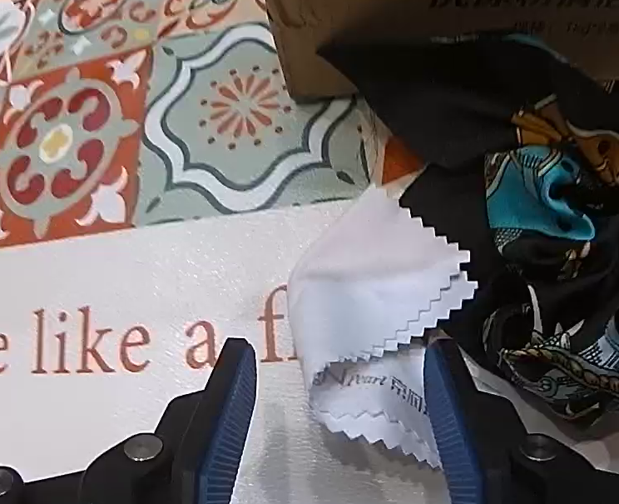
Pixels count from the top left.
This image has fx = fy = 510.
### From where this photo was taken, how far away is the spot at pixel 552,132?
13.4 centimeters

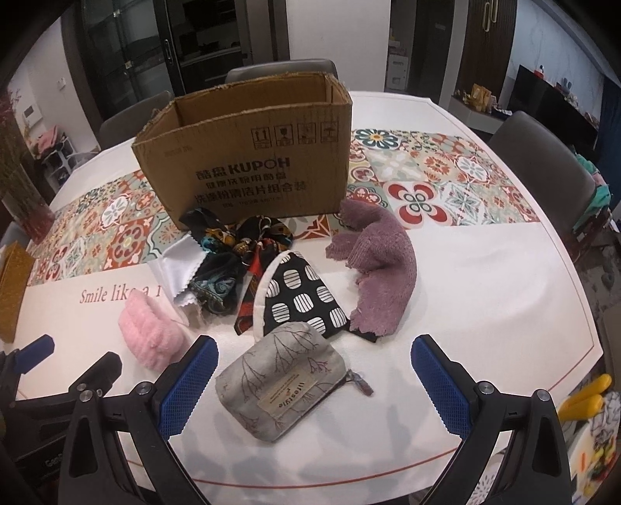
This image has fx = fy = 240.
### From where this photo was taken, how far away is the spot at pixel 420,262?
27.0 centimeters

